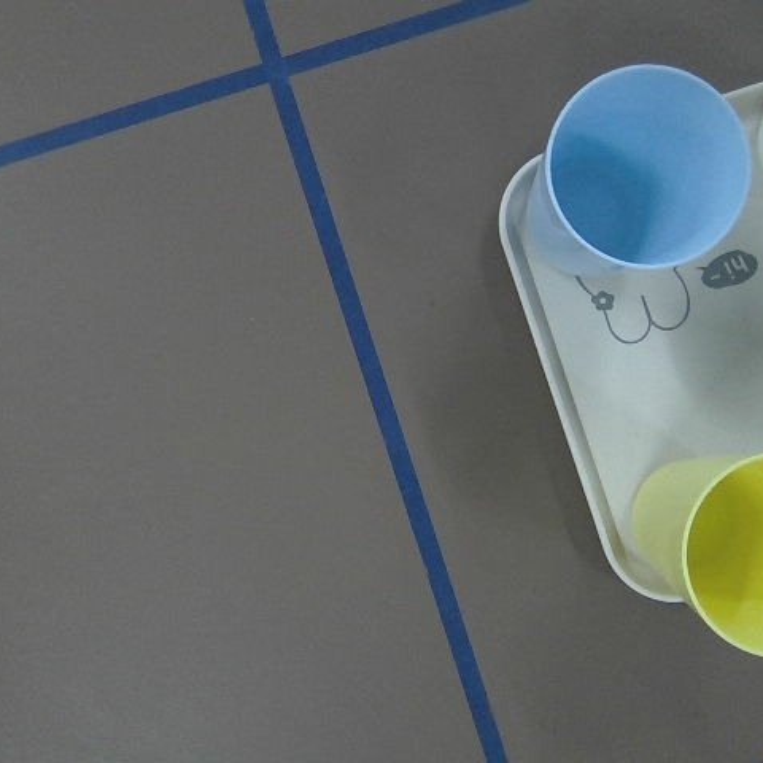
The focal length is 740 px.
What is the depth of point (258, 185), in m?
0.357
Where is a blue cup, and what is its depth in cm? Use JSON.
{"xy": [644, 167], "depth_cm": 33.7}
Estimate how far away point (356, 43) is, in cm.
35.9
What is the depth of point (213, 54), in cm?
35.8
